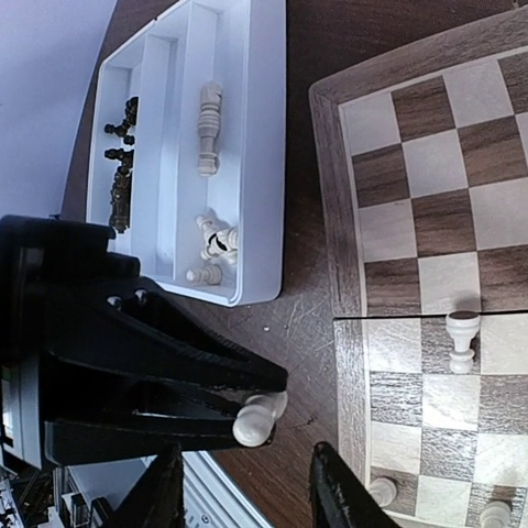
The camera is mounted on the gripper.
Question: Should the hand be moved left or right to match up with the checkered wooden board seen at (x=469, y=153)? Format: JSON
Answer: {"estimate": "right"}

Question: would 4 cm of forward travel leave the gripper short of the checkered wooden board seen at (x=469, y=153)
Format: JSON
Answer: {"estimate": true}

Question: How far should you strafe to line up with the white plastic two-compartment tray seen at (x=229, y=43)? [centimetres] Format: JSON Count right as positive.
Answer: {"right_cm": -1.3}

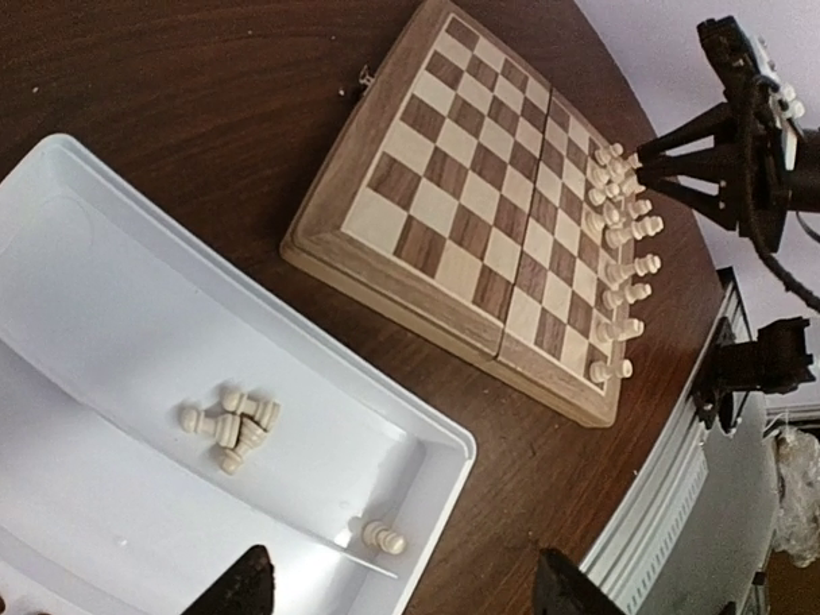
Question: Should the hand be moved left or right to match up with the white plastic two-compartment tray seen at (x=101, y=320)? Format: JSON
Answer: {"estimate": "left"}

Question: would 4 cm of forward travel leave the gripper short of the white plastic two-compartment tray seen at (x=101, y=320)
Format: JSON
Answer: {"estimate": true}

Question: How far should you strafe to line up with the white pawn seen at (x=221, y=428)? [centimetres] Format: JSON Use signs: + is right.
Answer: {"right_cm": -8.7}

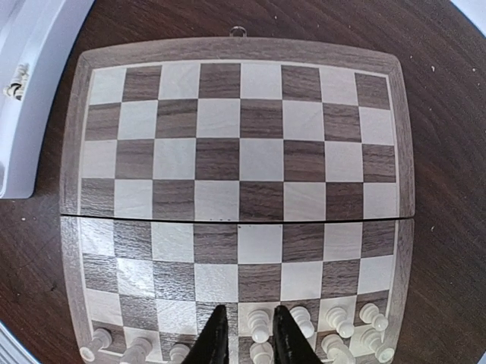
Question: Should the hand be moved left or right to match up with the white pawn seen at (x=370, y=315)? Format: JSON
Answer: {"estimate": "right"}

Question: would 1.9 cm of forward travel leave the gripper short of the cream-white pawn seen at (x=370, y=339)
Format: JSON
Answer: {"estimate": true}

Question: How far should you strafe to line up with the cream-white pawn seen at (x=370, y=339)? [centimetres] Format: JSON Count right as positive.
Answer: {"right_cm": 9.8}

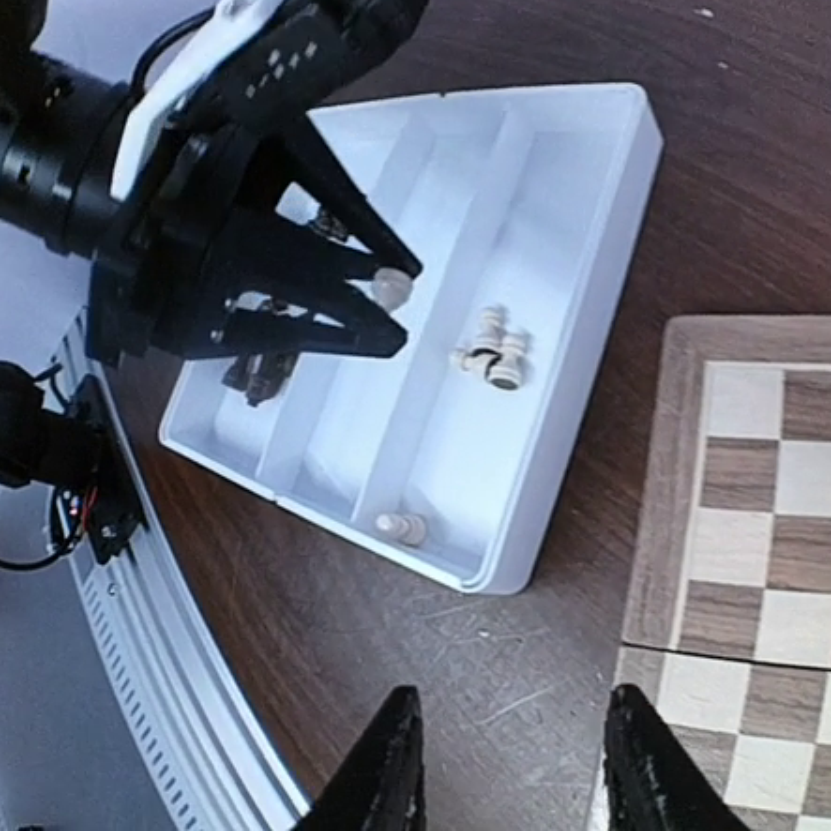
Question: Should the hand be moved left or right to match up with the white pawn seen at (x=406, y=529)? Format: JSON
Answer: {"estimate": "left"}

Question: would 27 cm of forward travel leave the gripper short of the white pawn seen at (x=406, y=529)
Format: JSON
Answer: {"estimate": false}

